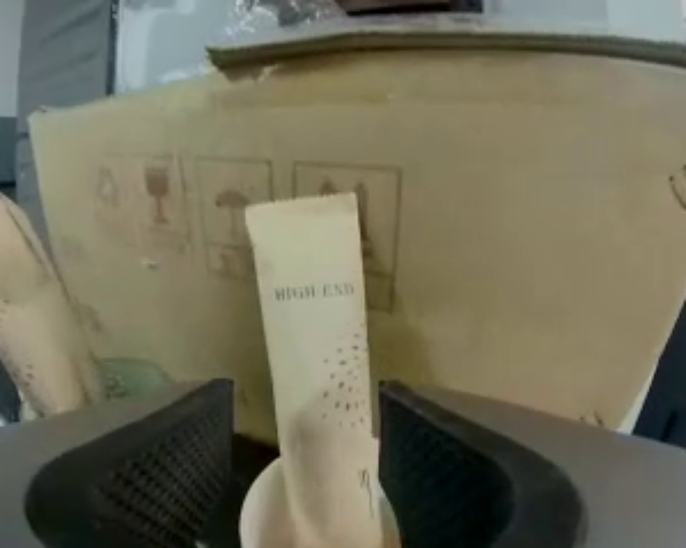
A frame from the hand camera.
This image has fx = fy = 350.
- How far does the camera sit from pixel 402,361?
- 17.5 cm, roughly.
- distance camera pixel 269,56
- It's about 12.5 cm away.
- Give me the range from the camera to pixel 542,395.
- Maybe 16.2 cm.
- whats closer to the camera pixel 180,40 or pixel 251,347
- Pixel 251,347 sits closer.
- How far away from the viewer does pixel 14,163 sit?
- 142.8 cm.
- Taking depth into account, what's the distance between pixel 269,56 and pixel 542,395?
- Roughly 20.4 cm.
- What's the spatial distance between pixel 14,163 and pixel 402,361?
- 237.5 cm
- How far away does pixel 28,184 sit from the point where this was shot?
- It's roughly 70.3 cm from the lens.
